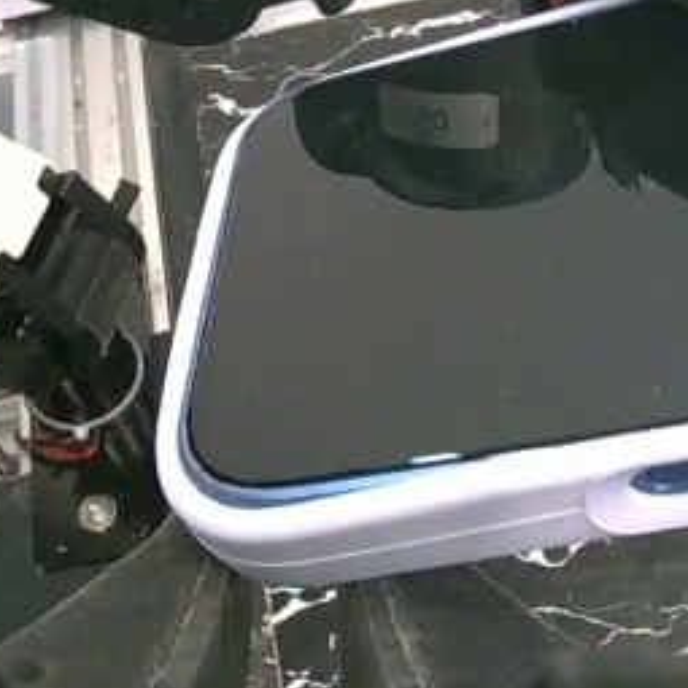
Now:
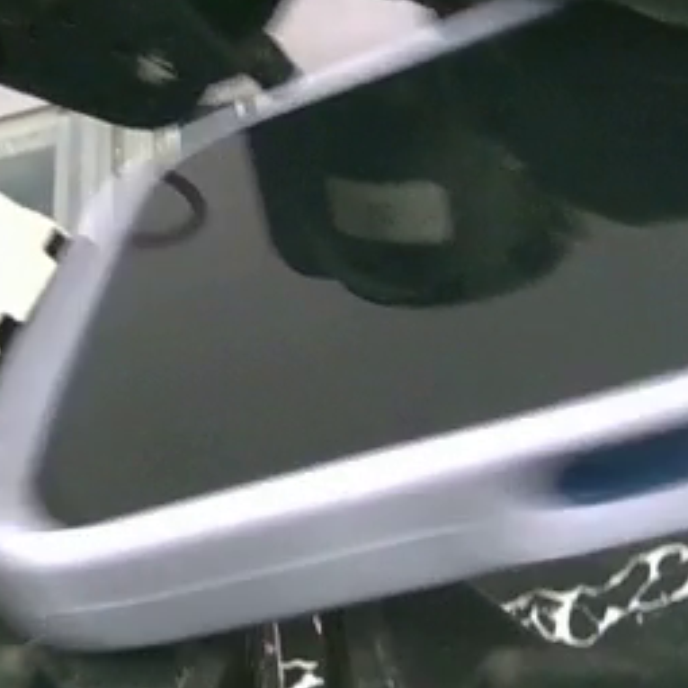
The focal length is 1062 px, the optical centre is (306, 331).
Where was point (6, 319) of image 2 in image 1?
[3, 256]
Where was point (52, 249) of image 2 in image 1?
[43, 184]
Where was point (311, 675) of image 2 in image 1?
[298, 599]
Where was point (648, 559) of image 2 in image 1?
hidden
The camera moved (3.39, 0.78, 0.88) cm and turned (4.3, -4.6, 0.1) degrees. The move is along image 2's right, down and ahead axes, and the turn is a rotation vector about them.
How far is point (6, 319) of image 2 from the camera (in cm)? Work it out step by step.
Same point in image 1: (3, 256)
Lens distortion: small
Without the rotation = (3, 256) rotated by (-4.3, 4.6, -0.1) degrees = (94, 337)
Shift in x = 94 - 6 = 88 px
Pixels from centre = 94 - 306 = -212 px
Depth = (focal length × move right - pixels from centre × move ahead) / shift = (1062 × 3.39 - (-212) × 0.88) / 88 = (3600.18 - (-186.56)) / 88 = 3786.74 / 88 = 43.0 cm
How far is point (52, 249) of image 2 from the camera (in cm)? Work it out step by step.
Same point in image 1: (43, 184)
Lens distortion: small
Without the rotation = (43, 184) rotated by (-4.3, 4.6, -0.1) degrees = (133, 267)
Shift in x = 133 - 52 = 81 px
Pixels from centre = 133 - 306 = -173 px
Depth = (focal length × move right - pixels from centre × move ahead) / shift = (1062 × 3.39 - (-173) × 0.88) / 81 = (3600.18 - (-152.24)) / 81 = 3752.42 / 81 = 46.3 cm
